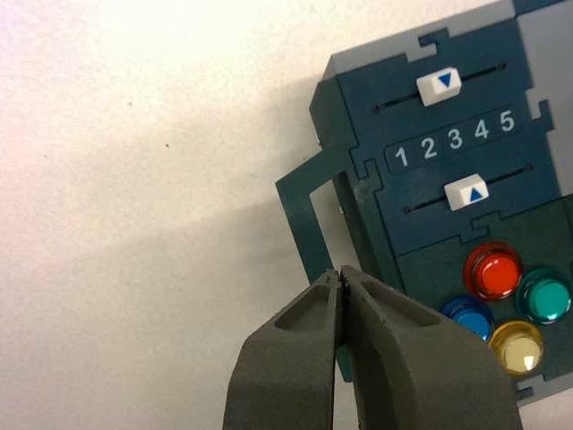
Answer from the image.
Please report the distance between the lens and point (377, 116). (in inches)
7.8

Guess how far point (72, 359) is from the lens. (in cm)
30.1

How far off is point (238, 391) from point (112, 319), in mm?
263

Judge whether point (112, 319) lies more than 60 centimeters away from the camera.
No.

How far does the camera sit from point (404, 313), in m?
0.094

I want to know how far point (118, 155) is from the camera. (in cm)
28.6

